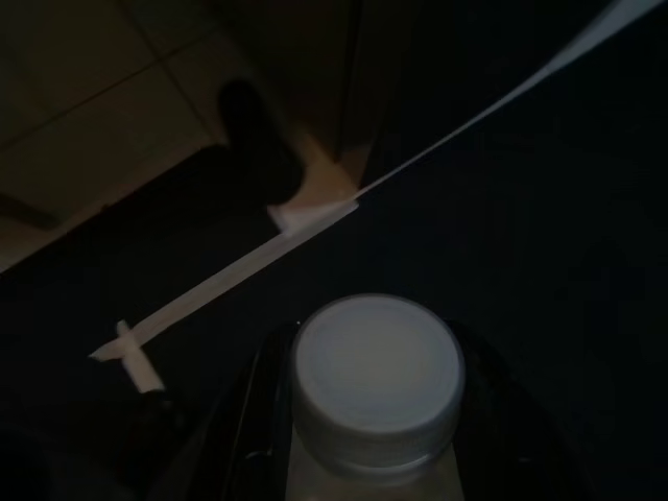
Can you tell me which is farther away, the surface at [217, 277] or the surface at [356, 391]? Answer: surface at [217, 277]
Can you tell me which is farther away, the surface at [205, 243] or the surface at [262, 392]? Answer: surface at [205, 243]
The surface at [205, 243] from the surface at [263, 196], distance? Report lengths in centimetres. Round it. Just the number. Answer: 10
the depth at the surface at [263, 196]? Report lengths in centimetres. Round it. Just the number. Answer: 57
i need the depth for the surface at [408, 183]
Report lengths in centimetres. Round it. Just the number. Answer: 57
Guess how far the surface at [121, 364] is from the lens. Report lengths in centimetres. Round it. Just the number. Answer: 53
